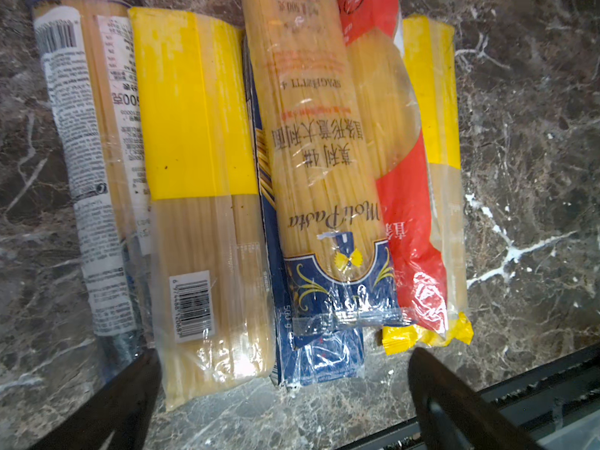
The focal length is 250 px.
Operator: How far from the camera would you say the point at (413, 328) is? Roughly is fine.
Robot: ~24cm
Operator: For this image, determine the depth of the point at (501, 289). Roughly is fine.
Robot: ~28cm
Operator: Estimate the distance that separates the point at (153, 278) and the point at (72, 17). Roughly is fine.
Robot: ~18cm
